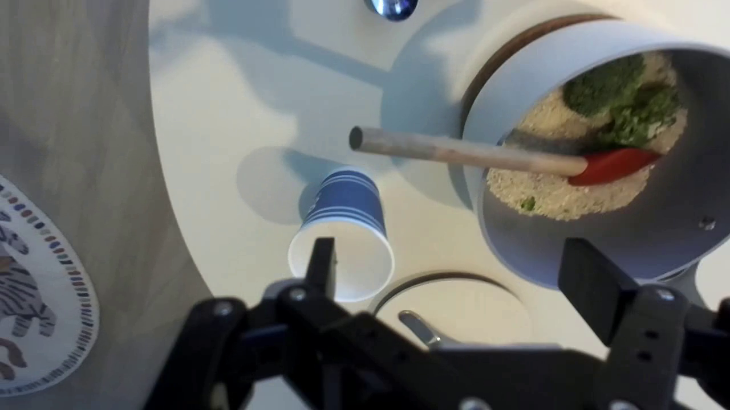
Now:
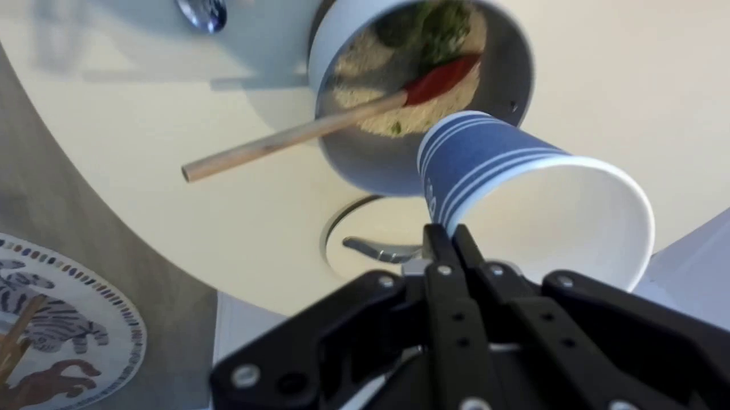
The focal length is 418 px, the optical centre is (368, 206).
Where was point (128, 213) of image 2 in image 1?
[183, 192]
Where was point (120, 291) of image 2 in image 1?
[91, 283]
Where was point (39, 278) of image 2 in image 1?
[17, 238]
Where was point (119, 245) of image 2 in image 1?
[115, 235]
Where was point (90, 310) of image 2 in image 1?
[50, 292]
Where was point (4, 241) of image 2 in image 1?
[4, 188]
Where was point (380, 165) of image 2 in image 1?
[507, 238]
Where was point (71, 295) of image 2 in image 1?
[40, 269]
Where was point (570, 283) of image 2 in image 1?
on the gripper
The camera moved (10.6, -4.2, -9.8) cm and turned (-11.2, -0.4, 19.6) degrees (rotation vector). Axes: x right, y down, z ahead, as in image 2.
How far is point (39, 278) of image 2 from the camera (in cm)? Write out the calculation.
Match in image 1: (17, 238)
Lens distortion: small
Without the rotation = (17, 238) rotated by (11.2, 0.4, -19.6) degrees = (46, 270)
Disparity in y = 270 - 278 = -8 px, too small to triangulate
Depth ≈ 156.8 cm
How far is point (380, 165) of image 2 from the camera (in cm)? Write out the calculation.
Match in image 1: (507, 238)
Lens distortion: small
Without the rotation = (507, 238) rotated by (11.2, 0.4, -19.6) degrees = (501, 107)
Disparity in x = 501 - 380 = 121 px
Pixels from centre = 501 - 368 = 133 px
Depth = (focal length × move right - pixels from centre × move ahead) / disparity = (418 × 10.6 - 133 × (-9.8)) / 121 = (4430.8 - (-1303.4)) / 121 = 5734.2 / 121 = 47.4 cm
